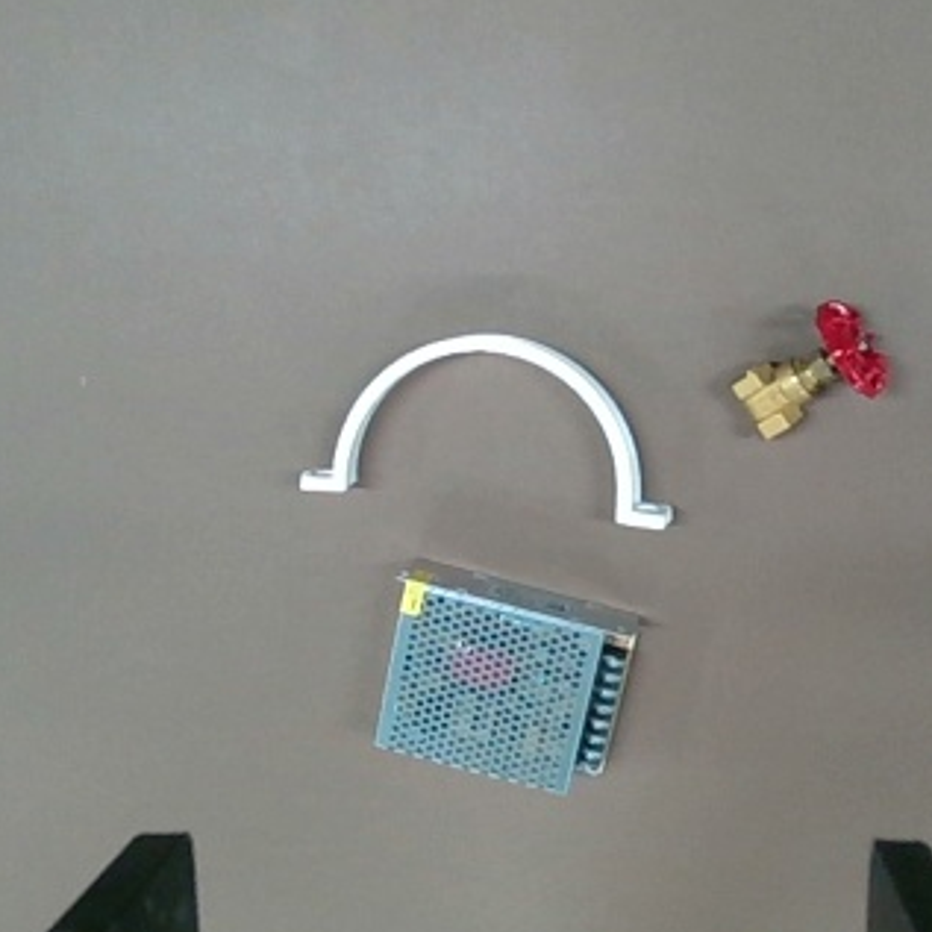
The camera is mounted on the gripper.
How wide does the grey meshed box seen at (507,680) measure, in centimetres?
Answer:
Looks like 12.5 cm.
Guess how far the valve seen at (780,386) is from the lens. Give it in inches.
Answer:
The depth is 22.7 in.
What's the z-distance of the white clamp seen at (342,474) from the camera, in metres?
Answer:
About 0.610 m from the camera.
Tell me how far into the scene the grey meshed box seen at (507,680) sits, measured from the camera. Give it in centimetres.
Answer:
Around 61.3 cm.
